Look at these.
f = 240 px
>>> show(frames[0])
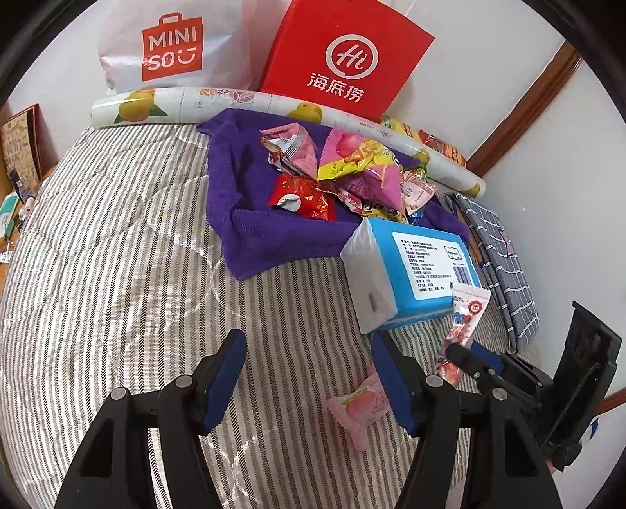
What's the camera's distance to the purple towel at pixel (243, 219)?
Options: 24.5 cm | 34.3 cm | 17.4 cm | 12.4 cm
17.4 cm
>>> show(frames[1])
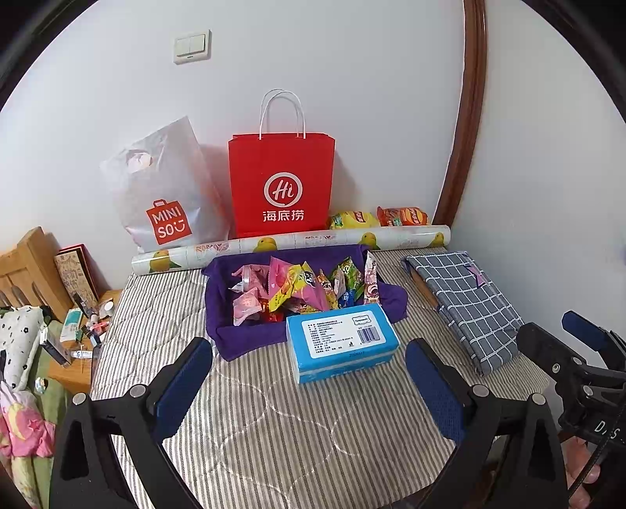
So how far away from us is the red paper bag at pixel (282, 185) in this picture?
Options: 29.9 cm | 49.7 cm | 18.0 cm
49.7 cm
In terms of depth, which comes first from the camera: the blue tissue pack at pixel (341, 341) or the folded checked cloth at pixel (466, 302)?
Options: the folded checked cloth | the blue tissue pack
the blue tissue pack
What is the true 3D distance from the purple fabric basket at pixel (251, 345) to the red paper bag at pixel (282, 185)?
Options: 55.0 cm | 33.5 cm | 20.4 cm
33.5 cm
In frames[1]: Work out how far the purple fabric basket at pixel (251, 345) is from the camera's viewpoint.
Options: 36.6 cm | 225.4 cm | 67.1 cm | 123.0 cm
36.6 cm
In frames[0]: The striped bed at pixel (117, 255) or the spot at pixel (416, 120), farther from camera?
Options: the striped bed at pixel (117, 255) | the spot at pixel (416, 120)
the spot at pixel (416, 120)
